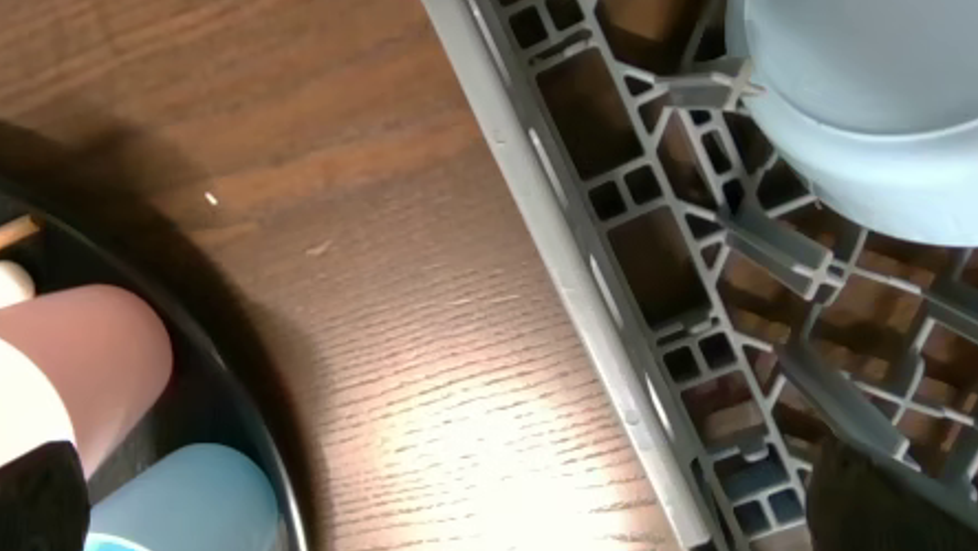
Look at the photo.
**Question:** Scanning the photo from its right edge to its left, does the centre come after or before the cup? Format: JSON
**Answer:** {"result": "before"}

**Question:** With x growing to the right, is centre_x minus the cup's x greater than zero? Format: JSON
**Answer:** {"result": "yes"}

